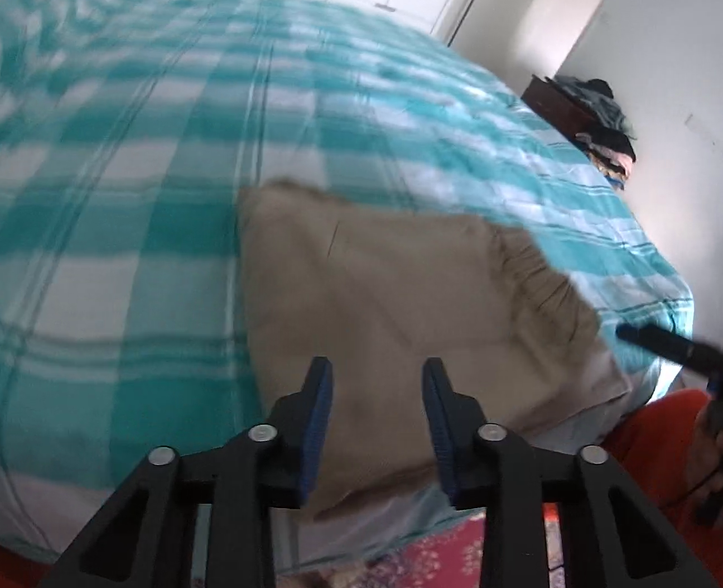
### If I'm looking through this camera, how far away is the point at [111, 215], in inches? Round it. Say it as you would aloud.
Nine inches

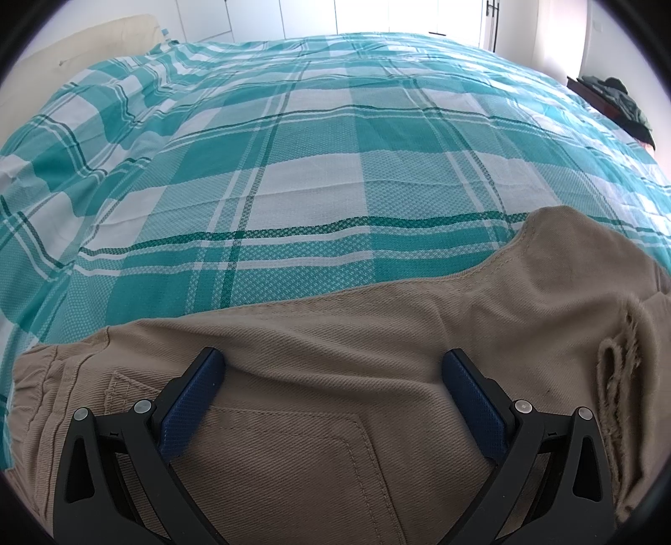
### If I'm looking through this camera, how far away is the point at [201, 363], in inches? Round it. Say it as you would aloud.
Three inches

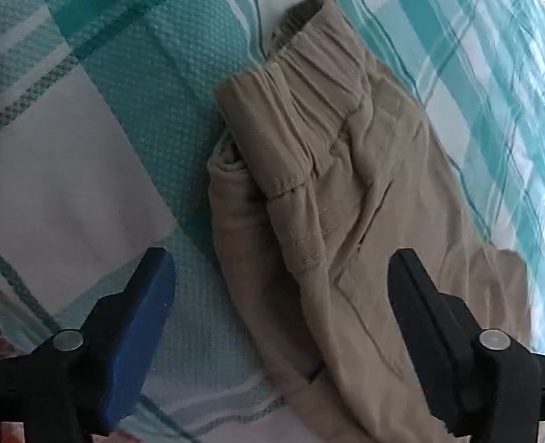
### If I'm looking through this camera, how far away is the point at [285, 274], in inches? Round it. Say it as you would aloud.
Seven inches

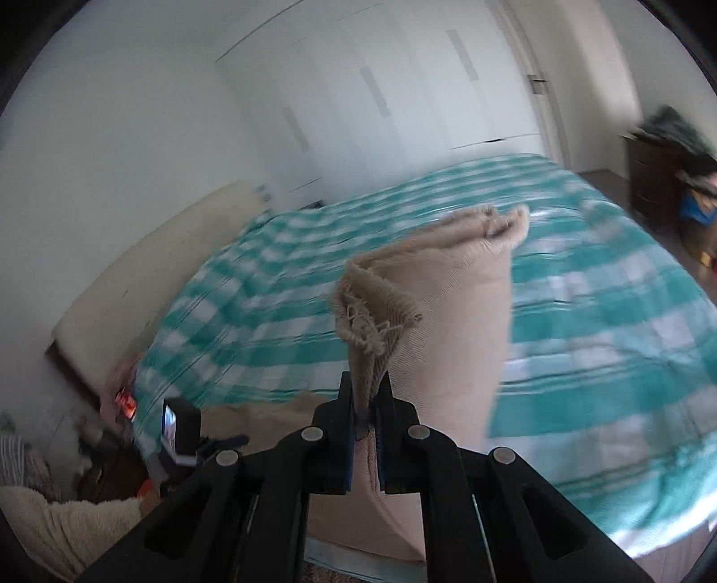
### If I'm looking through this camera, how far away is the point at [286, 231], in inches? Round it. Say it as you would aloud.
Fifty-nine inches

